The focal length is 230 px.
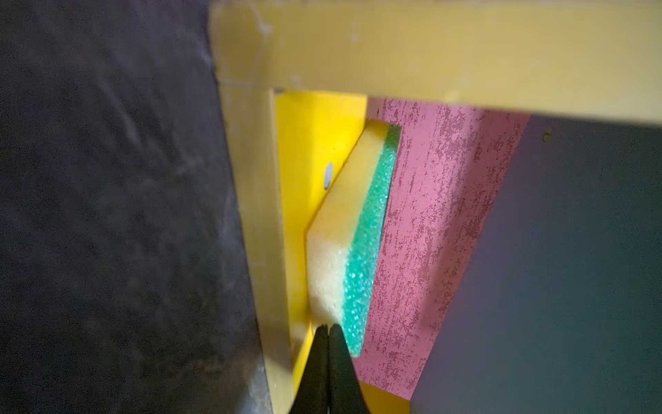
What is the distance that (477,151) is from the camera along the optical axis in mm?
358

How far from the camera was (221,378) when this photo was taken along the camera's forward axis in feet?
0.218

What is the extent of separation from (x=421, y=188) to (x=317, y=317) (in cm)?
36.6

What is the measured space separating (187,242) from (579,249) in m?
0.173

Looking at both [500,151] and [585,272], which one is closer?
[585,272]

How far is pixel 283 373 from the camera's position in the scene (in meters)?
0.092

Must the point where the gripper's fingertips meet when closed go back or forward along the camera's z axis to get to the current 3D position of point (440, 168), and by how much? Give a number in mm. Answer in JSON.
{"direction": "forward", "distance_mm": 290}

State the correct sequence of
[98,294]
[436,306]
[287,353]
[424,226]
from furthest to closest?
[436,306] > [424,226] > [287,353] > [98,294]

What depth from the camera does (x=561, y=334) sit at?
118 millimetres

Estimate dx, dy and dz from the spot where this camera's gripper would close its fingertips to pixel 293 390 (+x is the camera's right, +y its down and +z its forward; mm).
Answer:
(-15, 21, 1)

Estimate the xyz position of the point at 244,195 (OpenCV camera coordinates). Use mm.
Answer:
(-20, -2, 56)

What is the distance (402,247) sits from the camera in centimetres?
46.9

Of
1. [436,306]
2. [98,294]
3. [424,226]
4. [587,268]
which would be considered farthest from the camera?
[436,306]

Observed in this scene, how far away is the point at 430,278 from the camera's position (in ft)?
1.554

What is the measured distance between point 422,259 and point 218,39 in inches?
19.18

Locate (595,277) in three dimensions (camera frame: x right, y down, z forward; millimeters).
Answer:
(122, 31, 106)

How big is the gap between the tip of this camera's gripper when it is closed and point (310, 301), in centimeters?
1.9

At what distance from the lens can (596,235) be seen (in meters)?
0.110

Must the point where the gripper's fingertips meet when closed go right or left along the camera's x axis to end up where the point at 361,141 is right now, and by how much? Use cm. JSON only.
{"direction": "right", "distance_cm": 1.8}

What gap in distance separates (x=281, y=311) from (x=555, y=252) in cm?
16.0

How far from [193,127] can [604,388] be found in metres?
0.162

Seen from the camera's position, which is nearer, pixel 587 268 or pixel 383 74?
pixel 383 74

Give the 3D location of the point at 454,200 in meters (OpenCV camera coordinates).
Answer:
(0.214, -0.007, 0.398)

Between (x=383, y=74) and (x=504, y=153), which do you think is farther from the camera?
(x=504, y=153)

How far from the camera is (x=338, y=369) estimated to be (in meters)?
0.070

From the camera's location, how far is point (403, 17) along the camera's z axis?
1.27 inches
